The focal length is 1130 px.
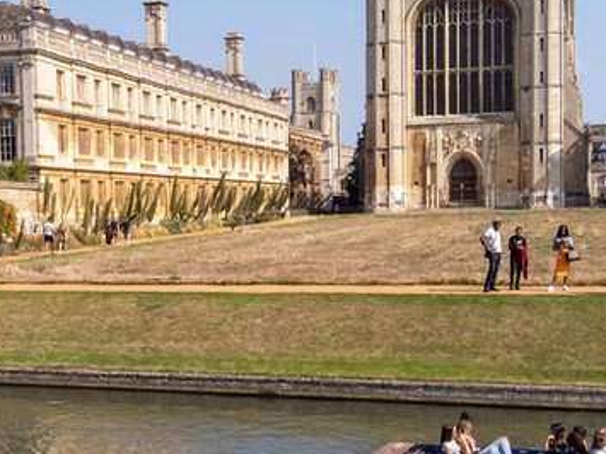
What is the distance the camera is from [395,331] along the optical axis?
27710mm

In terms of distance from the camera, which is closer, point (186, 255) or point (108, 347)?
point (108, 347)

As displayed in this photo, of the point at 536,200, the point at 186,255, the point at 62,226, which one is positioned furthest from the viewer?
the point at 536,200

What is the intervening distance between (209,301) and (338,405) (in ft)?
24.2

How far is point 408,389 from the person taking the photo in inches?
981

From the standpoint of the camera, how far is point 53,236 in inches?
1864

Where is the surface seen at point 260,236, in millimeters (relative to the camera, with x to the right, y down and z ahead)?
(-2003, 436, 52282)

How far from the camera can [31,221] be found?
5187 cm

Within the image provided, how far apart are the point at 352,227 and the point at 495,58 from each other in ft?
84.6

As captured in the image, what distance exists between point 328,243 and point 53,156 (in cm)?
1603

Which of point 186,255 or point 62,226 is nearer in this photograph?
point 186,255

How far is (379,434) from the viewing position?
21.6 metres

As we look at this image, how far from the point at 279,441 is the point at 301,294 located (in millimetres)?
10783

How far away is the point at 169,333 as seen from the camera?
29118mm

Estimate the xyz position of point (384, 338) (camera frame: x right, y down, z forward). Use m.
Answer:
(1.91, 2.68, 27.46)

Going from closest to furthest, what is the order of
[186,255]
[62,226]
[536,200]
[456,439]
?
[456,439], [186,255], [62,226], [536,200]

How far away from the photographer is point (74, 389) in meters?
26.3

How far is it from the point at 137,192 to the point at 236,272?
70.1ft

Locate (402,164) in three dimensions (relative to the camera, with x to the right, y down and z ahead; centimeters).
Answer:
(632, -405, 7579)

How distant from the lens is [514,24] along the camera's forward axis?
249 feet

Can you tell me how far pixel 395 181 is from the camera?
75.7 m

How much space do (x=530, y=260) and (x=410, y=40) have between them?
4145cm

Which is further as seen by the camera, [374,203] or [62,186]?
[374,203]
